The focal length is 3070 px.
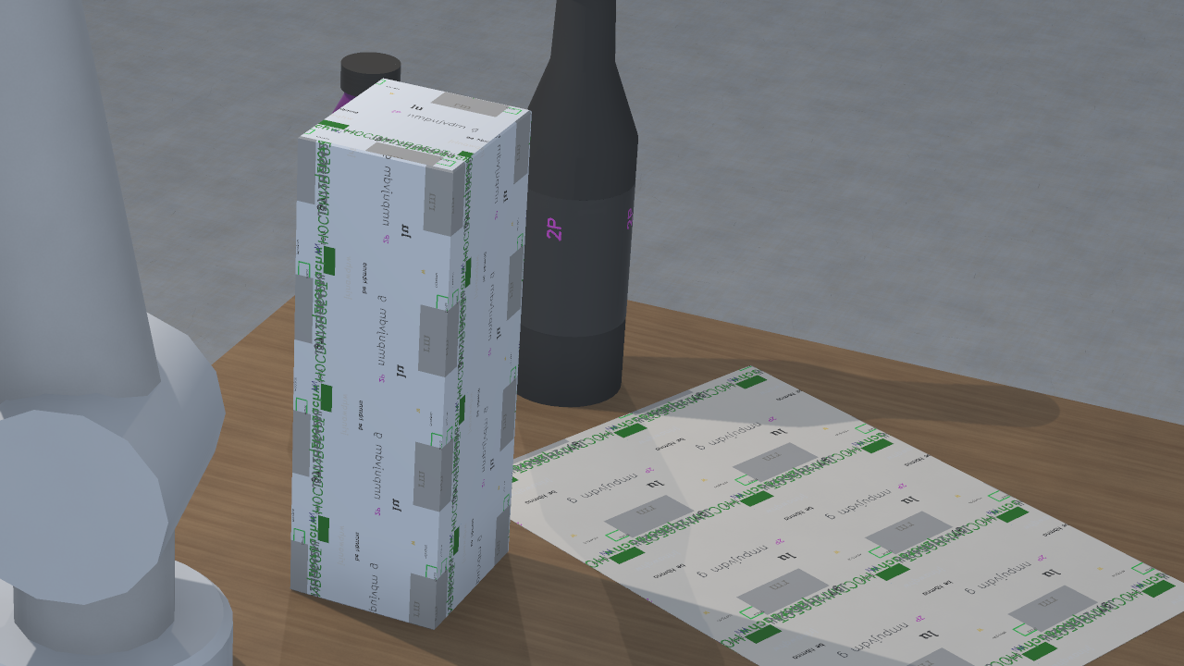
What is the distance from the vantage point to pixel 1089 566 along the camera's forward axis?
144.7 cm

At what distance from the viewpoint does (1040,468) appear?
1.533 metres

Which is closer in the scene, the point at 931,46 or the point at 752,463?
the point at 752,463

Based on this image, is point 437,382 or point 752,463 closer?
point 437,382

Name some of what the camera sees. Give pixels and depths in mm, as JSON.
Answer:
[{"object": "box", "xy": [406, 348], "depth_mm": 1309}]

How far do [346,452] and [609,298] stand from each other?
0.792 feet

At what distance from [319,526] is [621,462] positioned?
20.1 cm

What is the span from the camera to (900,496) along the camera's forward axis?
1.498 m

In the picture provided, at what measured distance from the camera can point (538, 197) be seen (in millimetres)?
1517

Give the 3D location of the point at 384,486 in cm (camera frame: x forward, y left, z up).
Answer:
(134.2, 9.1, -6.7)

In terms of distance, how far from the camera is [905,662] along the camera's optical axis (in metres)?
1.361

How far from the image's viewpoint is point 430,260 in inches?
50.65

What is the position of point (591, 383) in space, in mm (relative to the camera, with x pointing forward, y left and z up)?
(1560, 0, -26)

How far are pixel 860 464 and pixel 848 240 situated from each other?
1.747m

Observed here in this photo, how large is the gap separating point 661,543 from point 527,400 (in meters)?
0.154

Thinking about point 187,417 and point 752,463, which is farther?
point 752,463

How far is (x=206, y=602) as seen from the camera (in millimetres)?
1307

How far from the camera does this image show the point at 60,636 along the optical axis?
49.70 inches
